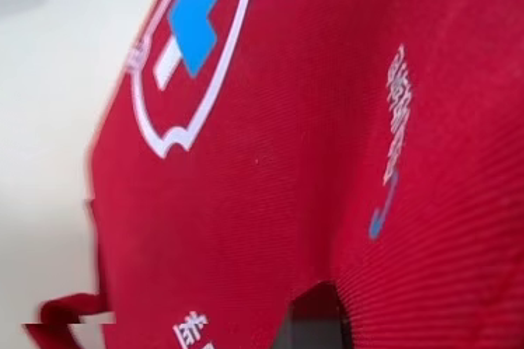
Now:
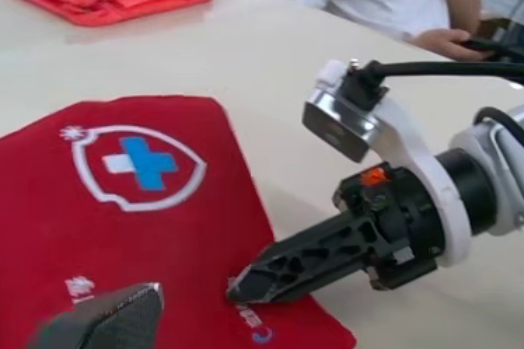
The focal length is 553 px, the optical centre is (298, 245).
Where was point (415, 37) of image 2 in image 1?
out of view
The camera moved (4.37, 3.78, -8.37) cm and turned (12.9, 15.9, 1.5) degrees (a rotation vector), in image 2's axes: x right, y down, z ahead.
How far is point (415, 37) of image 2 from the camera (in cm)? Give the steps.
In image 1: out of view, so can't triangulate
Depth: about 115.5 cm
